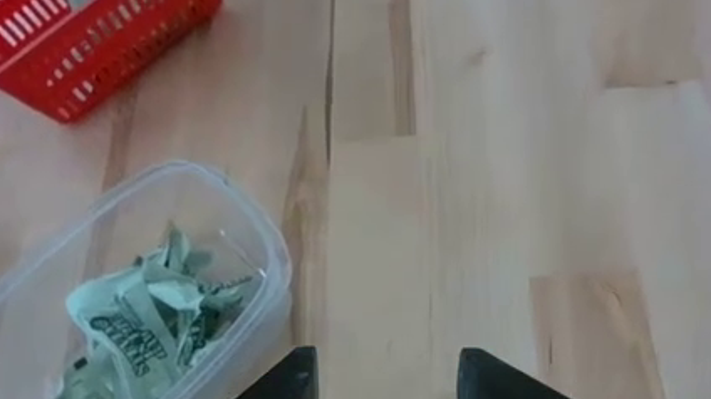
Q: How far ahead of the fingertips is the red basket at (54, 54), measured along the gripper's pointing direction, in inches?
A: 8.3 inches or so.
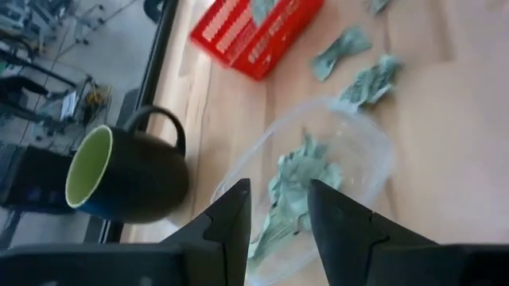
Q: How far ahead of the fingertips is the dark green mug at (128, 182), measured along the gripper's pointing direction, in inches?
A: 4.8 inches or so.
